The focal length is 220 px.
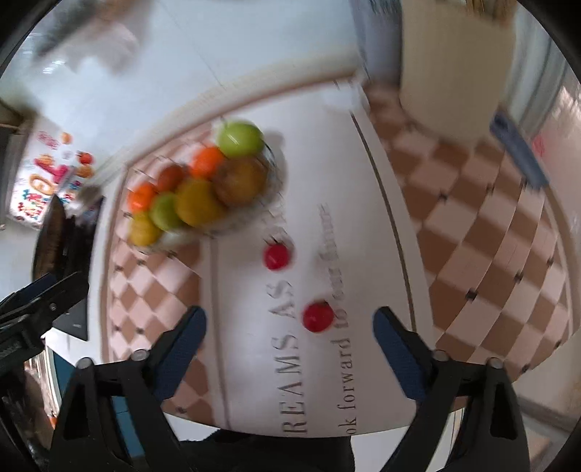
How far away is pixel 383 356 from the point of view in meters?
0.198

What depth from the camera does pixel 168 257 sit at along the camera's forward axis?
0.320 meters

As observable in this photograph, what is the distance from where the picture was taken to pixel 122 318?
1.058ft

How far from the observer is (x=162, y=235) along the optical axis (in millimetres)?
316

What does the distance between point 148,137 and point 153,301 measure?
1.283ft

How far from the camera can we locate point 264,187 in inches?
10.18

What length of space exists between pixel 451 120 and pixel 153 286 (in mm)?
508

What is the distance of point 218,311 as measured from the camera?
0.879ft

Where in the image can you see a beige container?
(454, 62)

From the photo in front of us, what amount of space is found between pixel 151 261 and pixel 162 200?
0.119 meters

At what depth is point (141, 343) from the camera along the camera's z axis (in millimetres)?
293

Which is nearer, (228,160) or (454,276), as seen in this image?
(454,276)

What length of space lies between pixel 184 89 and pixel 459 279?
558 millimetres

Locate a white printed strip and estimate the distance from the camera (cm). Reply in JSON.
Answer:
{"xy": [320, 363], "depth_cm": 21.5}

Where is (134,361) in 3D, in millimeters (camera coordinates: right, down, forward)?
(-59, 44, 62)

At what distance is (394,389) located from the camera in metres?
0.183

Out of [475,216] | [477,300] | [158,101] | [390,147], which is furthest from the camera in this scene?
[158,101]

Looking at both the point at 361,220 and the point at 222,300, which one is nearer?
the point at 361,220

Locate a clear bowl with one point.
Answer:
[274, 163]

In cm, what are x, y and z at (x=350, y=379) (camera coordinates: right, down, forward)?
(6.5, 14.0, 20.1)
